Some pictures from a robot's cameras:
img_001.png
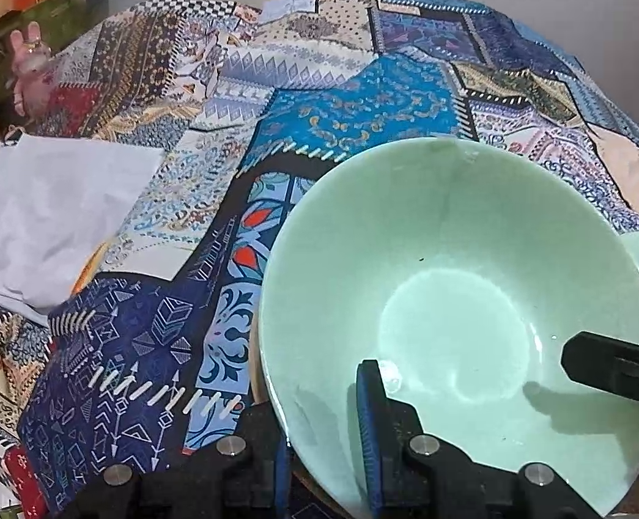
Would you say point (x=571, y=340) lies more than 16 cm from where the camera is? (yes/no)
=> No
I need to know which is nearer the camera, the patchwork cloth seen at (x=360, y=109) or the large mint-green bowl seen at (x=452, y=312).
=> The large mint-green bowl
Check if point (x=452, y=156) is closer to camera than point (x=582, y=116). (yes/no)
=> Yes
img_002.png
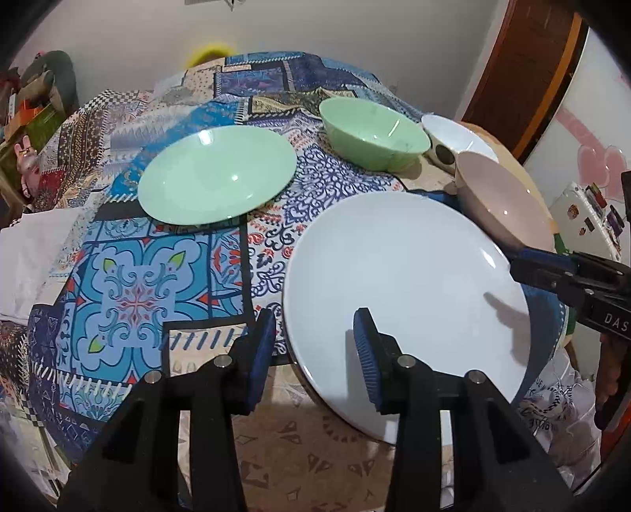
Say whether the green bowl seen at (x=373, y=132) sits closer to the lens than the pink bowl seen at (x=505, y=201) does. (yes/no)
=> No
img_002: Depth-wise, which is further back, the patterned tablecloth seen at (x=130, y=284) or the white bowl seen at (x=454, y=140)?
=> The white bowl
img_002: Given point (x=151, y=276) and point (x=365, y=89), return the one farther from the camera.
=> Point (x=365, y=89)
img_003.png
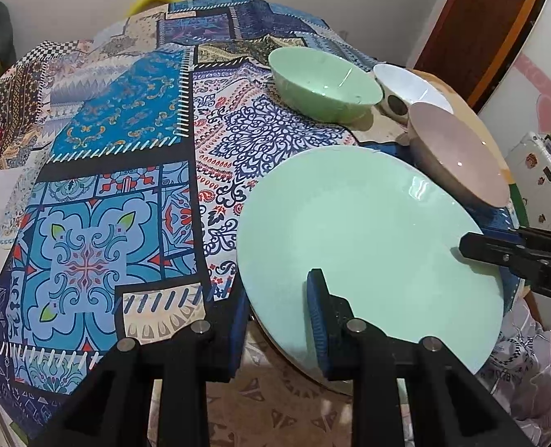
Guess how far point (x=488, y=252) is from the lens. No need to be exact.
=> 13 cm
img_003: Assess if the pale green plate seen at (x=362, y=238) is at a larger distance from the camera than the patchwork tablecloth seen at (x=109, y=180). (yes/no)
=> No
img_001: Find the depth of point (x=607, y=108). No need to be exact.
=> 48 cm
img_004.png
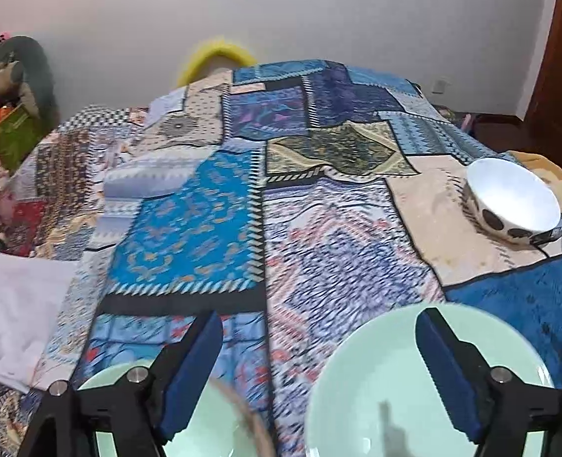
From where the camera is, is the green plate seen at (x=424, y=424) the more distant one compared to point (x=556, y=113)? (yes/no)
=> No
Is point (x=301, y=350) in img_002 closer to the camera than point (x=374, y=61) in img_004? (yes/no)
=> Yes
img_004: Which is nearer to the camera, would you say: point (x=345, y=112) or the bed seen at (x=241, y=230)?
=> The bed seen at (x=241, y=230)
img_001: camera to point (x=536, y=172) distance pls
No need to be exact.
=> 14 cm
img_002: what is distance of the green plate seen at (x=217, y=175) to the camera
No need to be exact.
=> 24 cm
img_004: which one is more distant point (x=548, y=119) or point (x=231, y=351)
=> Point (x=548, y=119)
